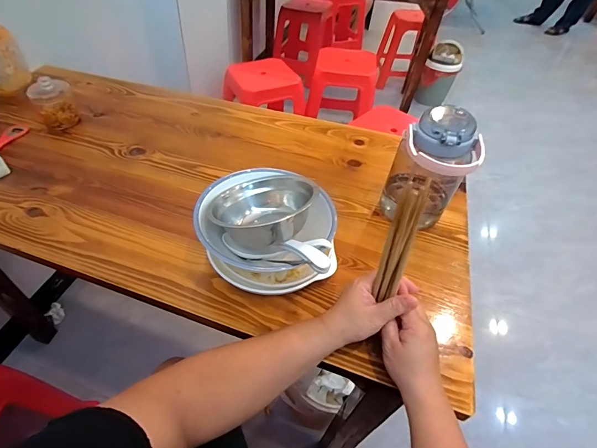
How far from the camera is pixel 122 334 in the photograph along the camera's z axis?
1176 millimetres

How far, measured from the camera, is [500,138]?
224.7cm

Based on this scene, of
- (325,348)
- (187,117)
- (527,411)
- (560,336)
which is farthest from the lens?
(560,336)

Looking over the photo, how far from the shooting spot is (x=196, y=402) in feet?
1.172

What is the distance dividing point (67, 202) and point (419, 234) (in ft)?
2.081

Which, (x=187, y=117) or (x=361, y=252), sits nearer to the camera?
(x=361, y=252)

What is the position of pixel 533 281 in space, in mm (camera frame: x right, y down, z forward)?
(959, 240, 1560)

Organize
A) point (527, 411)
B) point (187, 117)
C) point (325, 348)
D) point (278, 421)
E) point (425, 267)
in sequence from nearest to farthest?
point (325, 348) → point (425, 267) → point (187, 117) → point (278, 421) → point (527, 411)

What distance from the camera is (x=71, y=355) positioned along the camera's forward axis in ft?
3.690

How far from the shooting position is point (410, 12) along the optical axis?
2.508m

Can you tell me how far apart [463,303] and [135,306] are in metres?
1.054

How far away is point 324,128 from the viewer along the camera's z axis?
831 millimetres

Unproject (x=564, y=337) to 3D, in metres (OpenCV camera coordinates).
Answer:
(0.955, 0.414, 1.385)

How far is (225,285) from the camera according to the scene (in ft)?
1.686

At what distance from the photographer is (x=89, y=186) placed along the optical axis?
0.632 metres

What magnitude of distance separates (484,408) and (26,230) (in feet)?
4.466

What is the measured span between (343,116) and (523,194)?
102.8 cm

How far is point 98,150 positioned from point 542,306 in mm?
1653

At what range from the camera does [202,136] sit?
0.784 meters

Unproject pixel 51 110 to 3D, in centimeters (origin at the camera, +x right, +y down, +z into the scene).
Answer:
(-54.8, -25.1, 71.6)

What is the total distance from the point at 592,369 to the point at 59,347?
1824 mm

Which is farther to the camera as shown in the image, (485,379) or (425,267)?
(485,379)
